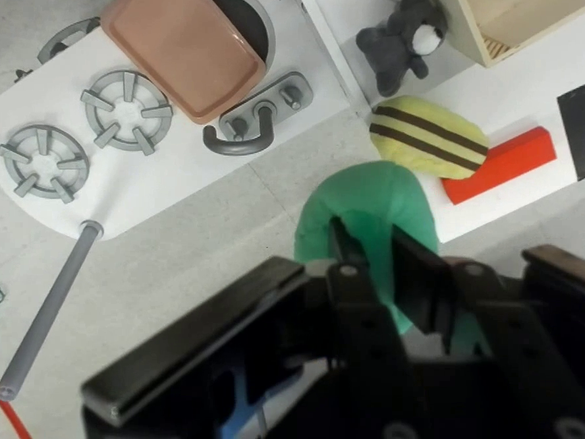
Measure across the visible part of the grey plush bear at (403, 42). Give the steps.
Actual size: about 4.7 cm
Edges: (387, 21), (427, 74)
Size in the image = sqrt((427 - 387)^2 + (74 - 21)^2) = 66 px
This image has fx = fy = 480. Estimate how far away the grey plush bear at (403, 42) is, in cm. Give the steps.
Distance = focal length * actual size / size in the image = 480 * 4.7 / 66 = 34.2 cm
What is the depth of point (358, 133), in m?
1.29
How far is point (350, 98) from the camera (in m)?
0.40
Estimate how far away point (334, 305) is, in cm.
10.6
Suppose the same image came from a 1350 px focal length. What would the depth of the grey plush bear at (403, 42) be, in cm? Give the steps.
Distance = focal length * actual size / size in the image = 1350 * 4.7 / 66 = 96.1 cm
